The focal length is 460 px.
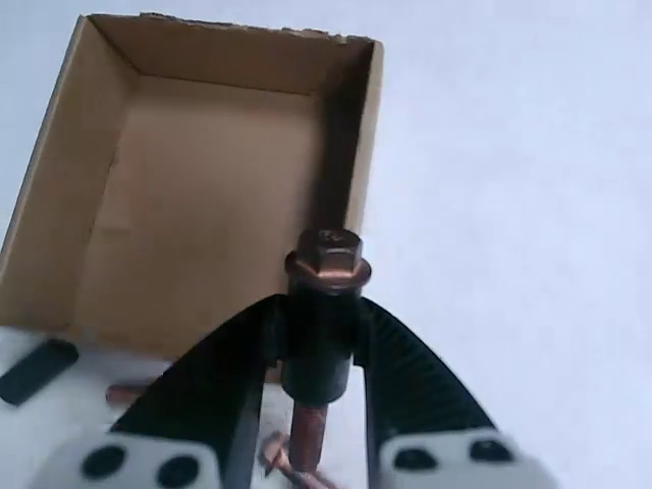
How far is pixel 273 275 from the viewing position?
234 mm

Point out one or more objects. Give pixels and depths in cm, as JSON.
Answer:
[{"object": "cardboard box", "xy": [61, 204], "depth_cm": 22.5}]

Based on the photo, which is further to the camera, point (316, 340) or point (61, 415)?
point (61, 415)

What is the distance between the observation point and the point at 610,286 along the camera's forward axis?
0.716 feet

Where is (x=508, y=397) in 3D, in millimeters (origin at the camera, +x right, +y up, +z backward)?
(79, -70, -211)

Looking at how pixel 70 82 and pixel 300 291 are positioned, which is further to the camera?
pixel 70 82

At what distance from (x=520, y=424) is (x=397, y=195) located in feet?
0.403

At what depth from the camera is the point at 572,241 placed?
225 millimetres

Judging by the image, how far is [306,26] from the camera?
0.271 metres

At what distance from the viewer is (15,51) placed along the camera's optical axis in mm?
292

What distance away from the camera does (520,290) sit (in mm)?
222

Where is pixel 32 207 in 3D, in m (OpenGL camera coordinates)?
(-0.137, 0.017, -0.208)

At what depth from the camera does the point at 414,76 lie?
25.6cm

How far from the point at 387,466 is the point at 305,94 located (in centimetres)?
21.6

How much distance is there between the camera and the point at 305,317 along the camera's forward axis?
0.125 meters

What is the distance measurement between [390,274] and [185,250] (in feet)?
0.353

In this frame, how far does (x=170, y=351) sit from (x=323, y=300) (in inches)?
5.27
